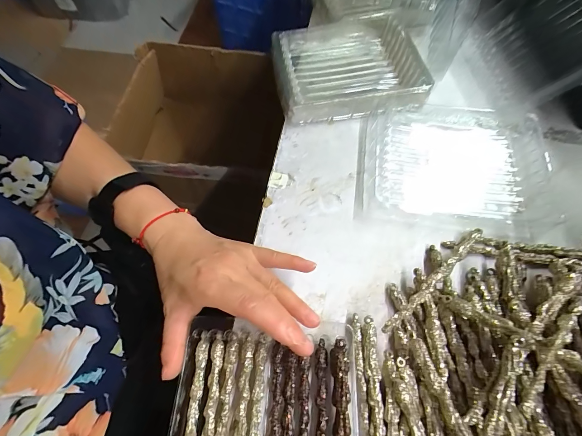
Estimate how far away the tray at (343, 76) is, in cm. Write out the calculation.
Edges: (276, 83), (422, 58)
Actual span ~ 19.8 cm
Span in the image = sqrt((422 - 276)**2 + (83 - 58)**2) = 148 px
Focal length ~ 290 px
Depth = focal length * actual span / span in the image = 290 * 19.8 / 148 = 38.8 cm
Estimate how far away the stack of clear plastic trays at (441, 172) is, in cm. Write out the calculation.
Edges: (358, 154), (549, 177)
Actual span ~ 21.9 cm
Span in the image = sqrt((549 - 358)**2 + (177 - 154)**2) = 192 px
Depth = focal length * actual span / span in the image = 290 * 21.9 / 192 = 33.1 cm
